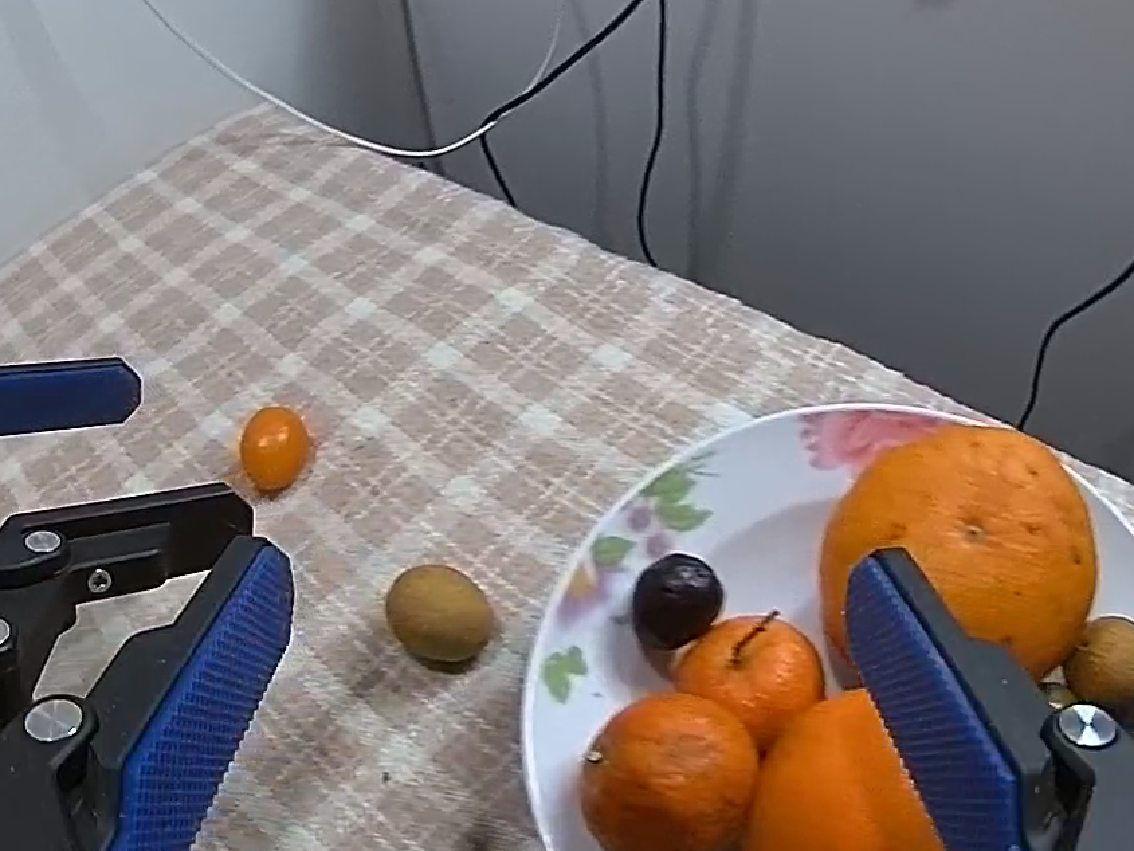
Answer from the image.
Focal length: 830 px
[INFO] the small brown fruit at (440, 615) → the white floral plate at (746, 501) length: 9.0 centimetres
[INFO] the small brown fruit at (440, 615) est. width: 3.0 centimetres
